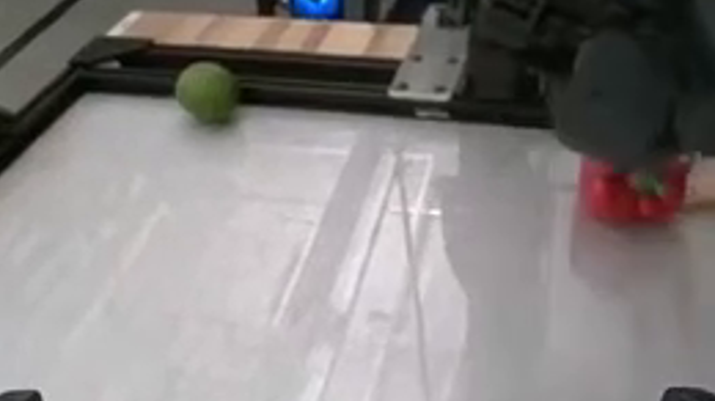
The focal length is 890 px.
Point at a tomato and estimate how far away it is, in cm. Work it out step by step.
Location: (625, 199)
Edge pixels: (581, 192), (686, 192)
Span in pixels = 686 - 581 = 105 px
Actual span ≈ 6.7 cm
Distance = focal length * actual span / span in pixels = 890 * 6.7 / 105 = 56.8 cm
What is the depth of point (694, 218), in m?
0.578
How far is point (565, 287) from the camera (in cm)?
53.5
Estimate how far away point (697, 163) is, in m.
0.626
